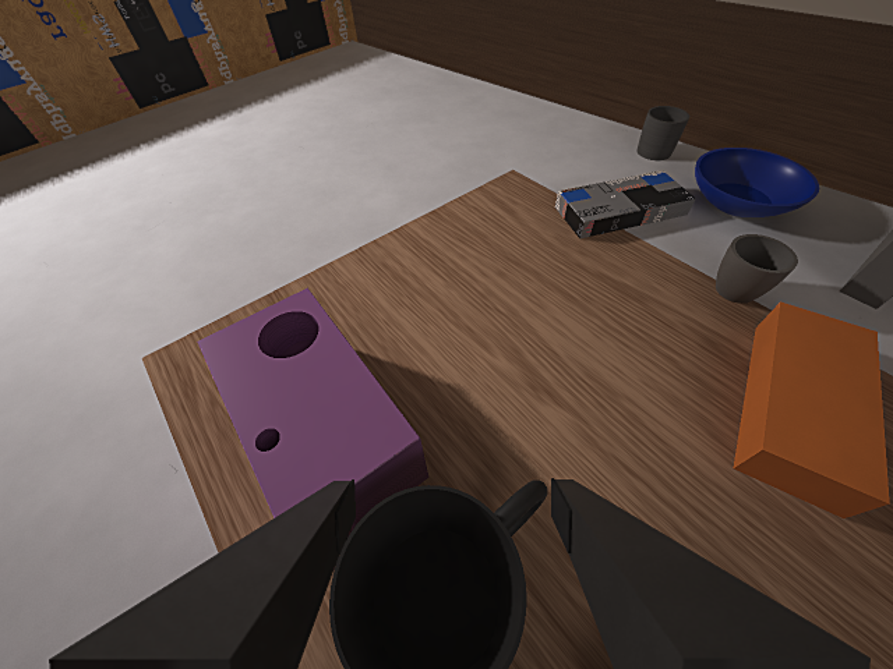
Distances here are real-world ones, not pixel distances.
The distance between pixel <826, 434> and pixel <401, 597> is 10.2 in.
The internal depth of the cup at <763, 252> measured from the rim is 1.5 in.
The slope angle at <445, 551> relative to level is 0 degrees.
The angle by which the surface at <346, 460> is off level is 0 degrees.
